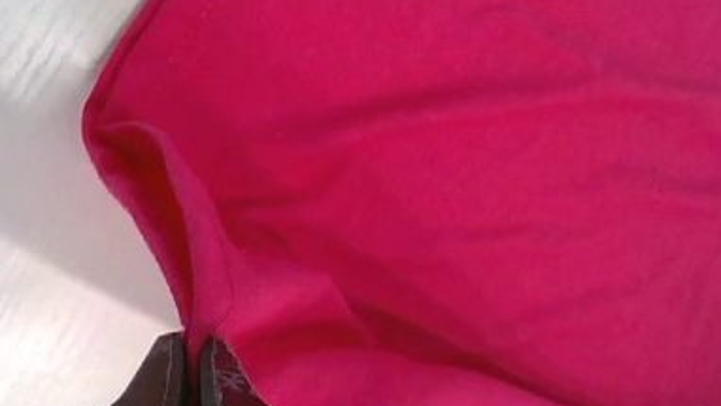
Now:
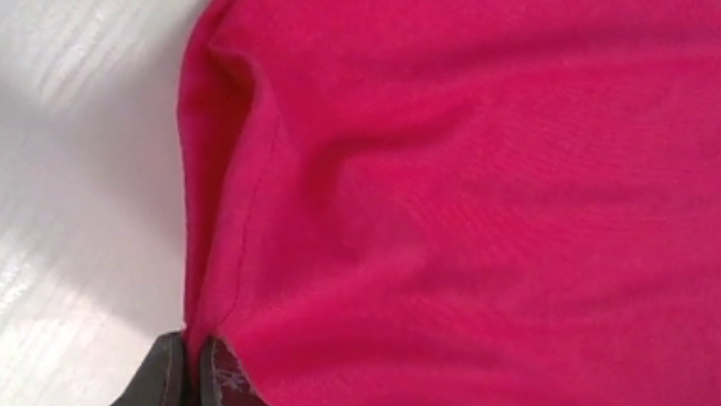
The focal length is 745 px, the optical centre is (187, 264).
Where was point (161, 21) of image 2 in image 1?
[43, 107]
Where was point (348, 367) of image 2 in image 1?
out of view
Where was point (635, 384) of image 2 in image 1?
[539, 403]
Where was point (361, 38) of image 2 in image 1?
[235, 109]
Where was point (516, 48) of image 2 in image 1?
[384, 106]
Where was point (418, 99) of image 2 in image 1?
[295, 159]
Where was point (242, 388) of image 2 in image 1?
on the gripper
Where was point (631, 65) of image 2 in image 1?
[496, 114]
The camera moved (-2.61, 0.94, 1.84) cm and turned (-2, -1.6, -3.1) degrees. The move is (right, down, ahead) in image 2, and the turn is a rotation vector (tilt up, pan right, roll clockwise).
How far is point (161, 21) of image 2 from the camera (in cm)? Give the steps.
Match in image 1: (43, 107)
Lens distortion: small
Corrected for the turn = (43, 107) rotated by (2, 1.6, 3.1) degrees = (73, 73)
Parallax in x = 73 - 161 = -88 px
Pixels from centre = 73 - 187 = -114 px
Depth = (focal length * move right - pixels from centre * move ahead) / parallax = (745 * (-2.61) - (-114) * 1.84) / (-88) = (-1944.45 - (-209.76)) / (-88) = -1734.69 / (-88) = 19.7 cm
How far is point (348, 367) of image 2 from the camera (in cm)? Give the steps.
Match in image 1: out of view, so can't triangulate
Depth ≈ 25.7 cm
